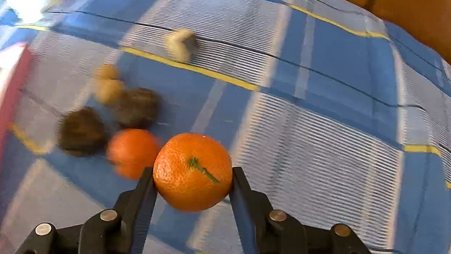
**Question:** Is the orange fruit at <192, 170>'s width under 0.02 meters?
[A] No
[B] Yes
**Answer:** [A]

